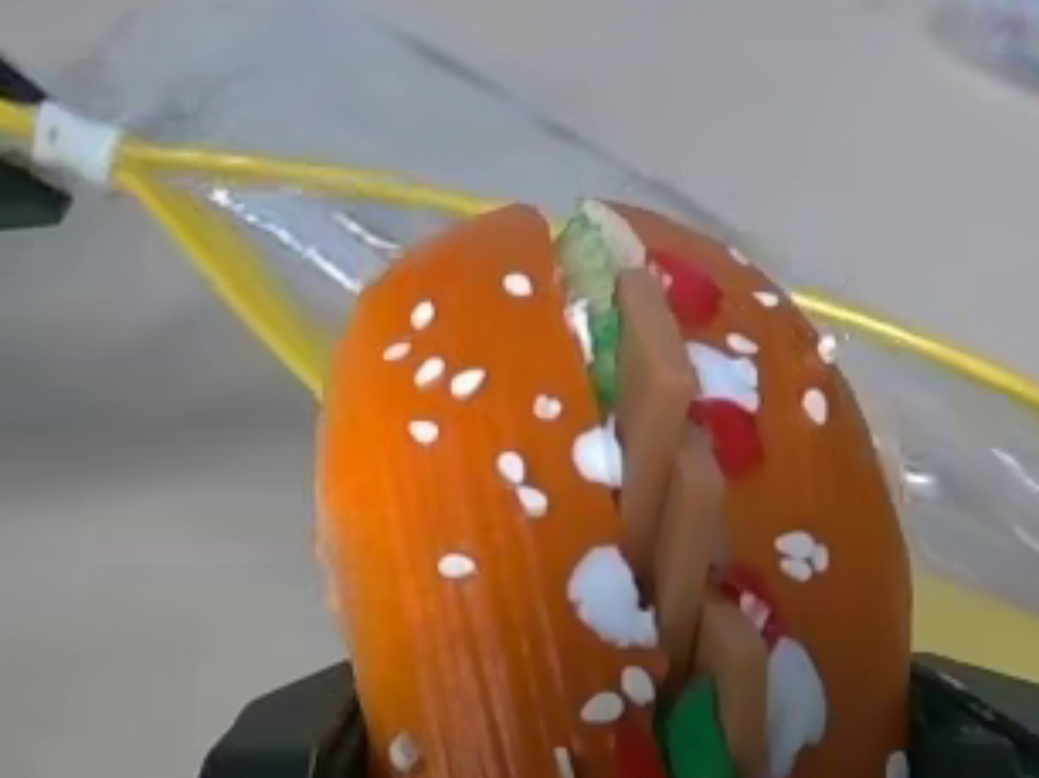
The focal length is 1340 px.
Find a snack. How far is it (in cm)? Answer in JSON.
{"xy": [606, 514], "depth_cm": 7.4}
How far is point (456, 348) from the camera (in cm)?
8.2
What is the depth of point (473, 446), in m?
0.077
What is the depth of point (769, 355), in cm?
8.2
